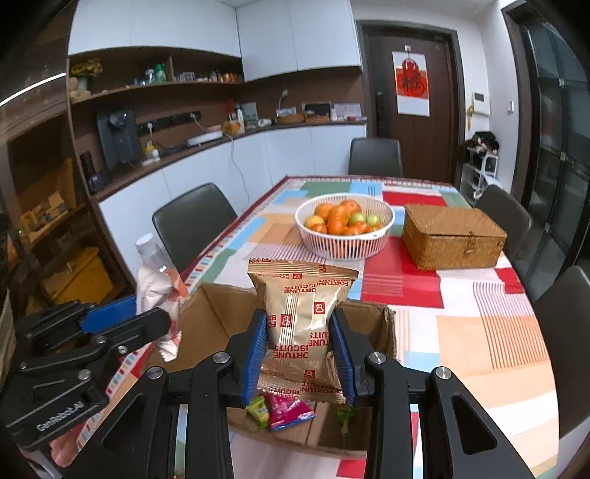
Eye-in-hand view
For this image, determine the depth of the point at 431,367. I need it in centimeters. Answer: 27.3 cm
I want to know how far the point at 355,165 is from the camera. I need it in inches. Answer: 58.6 in
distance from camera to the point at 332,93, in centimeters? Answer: 167.0 cm
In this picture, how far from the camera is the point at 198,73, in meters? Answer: 1.331 m
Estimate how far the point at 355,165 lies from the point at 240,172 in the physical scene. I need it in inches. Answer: 32.8 in
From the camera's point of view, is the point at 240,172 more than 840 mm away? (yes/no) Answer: yes
